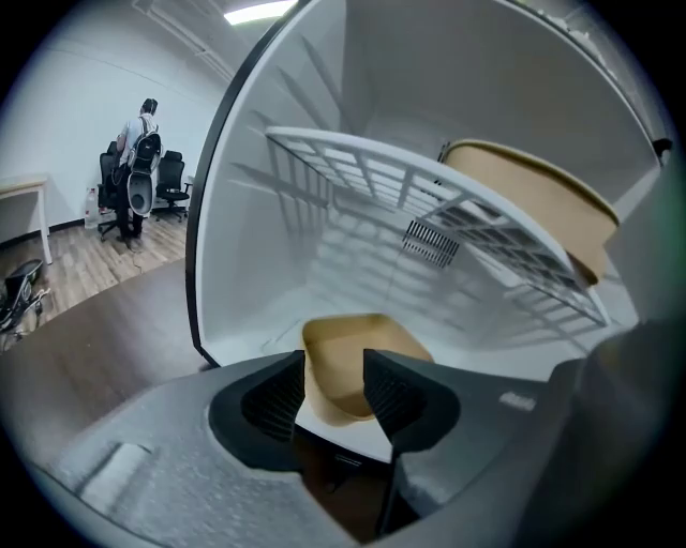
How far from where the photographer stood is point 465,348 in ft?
0.808

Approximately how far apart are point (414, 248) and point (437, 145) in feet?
0.582

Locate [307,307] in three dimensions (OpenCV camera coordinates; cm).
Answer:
(-5.4, 6.0, 26.0)

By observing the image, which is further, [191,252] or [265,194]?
[265,194]

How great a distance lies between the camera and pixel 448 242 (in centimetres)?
22.9

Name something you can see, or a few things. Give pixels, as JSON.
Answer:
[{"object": "wire shelf", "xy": [429, 204]}]

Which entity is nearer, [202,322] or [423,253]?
[202,322]

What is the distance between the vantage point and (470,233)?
0.142m

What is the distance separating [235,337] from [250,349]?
0.023 metres

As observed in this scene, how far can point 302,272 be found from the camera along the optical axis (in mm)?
274

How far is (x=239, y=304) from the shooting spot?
0.519 feet

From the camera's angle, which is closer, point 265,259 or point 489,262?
point 265,259

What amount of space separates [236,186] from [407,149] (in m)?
0.253

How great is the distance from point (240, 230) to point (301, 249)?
118 millimetres

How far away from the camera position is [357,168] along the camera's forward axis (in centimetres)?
11.9

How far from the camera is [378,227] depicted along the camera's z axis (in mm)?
255

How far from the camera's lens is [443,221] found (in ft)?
0.510

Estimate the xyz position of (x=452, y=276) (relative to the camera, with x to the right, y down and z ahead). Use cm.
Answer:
(18.8, 0.9, 23.8)
